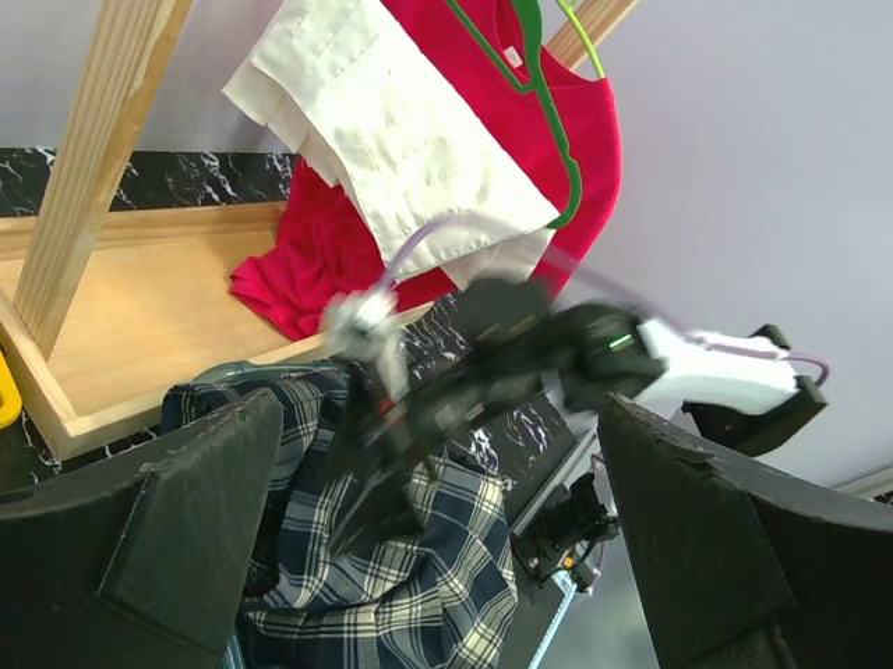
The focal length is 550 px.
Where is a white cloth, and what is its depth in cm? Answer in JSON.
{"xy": [336, 77], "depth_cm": 56.2}
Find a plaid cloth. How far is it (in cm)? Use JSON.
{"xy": [429, 600], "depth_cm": 48.4}
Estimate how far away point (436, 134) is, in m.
0.573
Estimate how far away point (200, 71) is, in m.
0.703
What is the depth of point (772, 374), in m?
0.493
